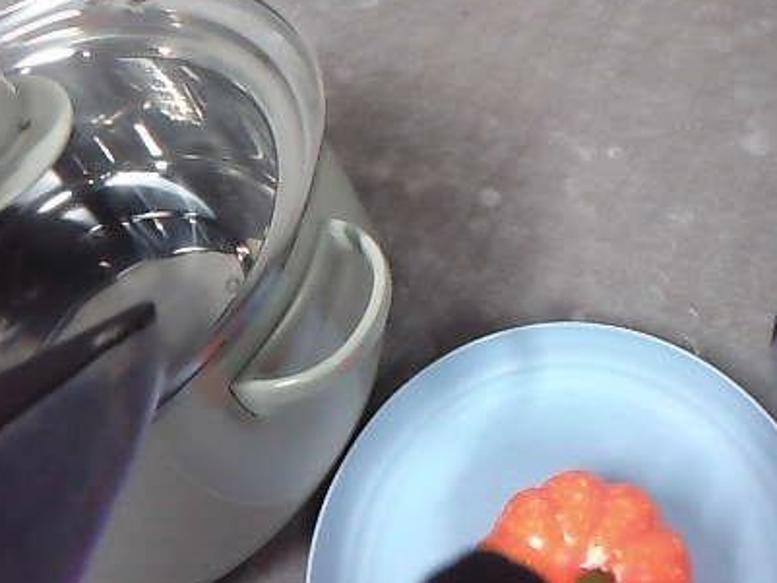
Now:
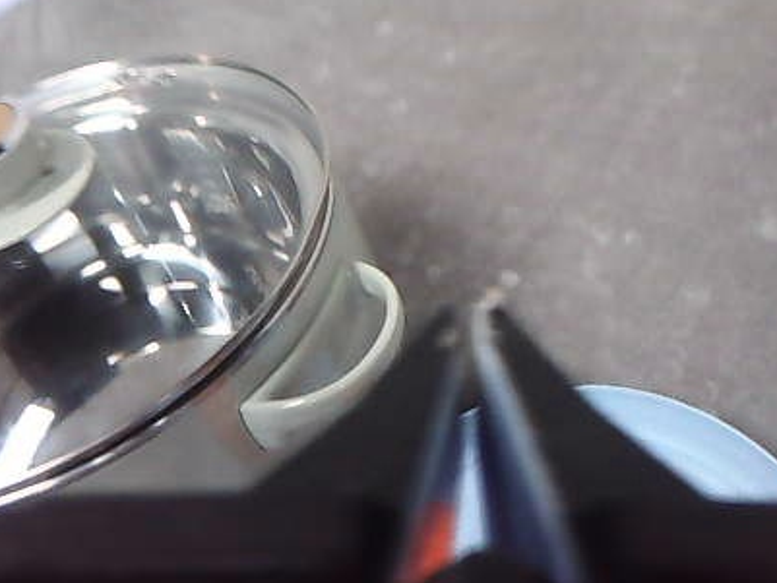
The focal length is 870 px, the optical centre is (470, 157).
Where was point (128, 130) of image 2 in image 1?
[82, 62]
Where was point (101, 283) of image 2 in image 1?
[66, 215]
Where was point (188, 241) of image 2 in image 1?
[159, 165]
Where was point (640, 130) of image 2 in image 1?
[624, 31]
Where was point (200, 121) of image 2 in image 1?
[158, 52]
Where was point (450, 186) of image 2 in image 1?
[427, 95]
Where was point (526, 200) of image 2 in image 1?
[506, 110]
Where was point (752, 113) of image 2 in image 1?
[741, 11]
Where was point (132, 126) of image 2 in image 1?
[86, 58]
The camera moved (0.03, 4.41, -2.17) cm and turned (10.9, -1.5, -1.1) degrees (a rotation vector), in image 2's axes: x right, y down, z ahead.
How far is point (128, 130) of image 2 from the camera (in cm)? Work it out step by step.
Match in image 1: (82, 62)
Lens distortion: small
Without the rotation = (82, 62) rotated by (-10.9, 1.5, 1.1) degrees = (111, 221)
Parallax in y = 221 − 130 = 91 px
Pixels from centre = 221 − 157 = 64 px
Depth = (focal length × move down − pixels from centre × move ahead) ÷ parallax = (870 × 4.41 − 64 × (-2.17)) ÷ 91 = (3836.7 − (-138.88)) ÷ 91 = 3975.58 ÷ 91 = 43.7 cm
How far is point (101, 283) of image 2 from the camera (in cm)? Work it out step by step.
Match in image 1: (66, 215)
Lens distortion: small
Without the rotation = (66, 215) rotated by (-10.9, 1.5, 1.1) degrees = (79, 376)
Parallax in y = 376 − 283 = 93 px
Pixels from centre = 376 − 157 = 219 px
Depth = (focal length × move down − pixels from centre × move ahead) ÷ parallax = (870 × 4.41 − 219 × (-2.17)) ÷ 93 = (3836.7 − (-475.23)) ÷ 93 = 4311.93 ÷ 93 = 46.4 cm
